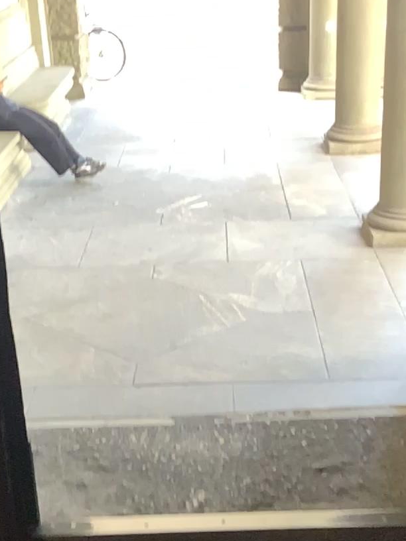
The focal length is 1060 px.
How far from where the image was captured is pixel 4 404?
7.59 feet

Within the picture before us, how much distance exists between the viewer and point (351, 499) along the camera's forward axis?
259 cm

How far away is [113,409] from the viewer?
494 cm

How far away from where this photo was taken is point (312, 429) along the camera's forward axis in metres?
3.03
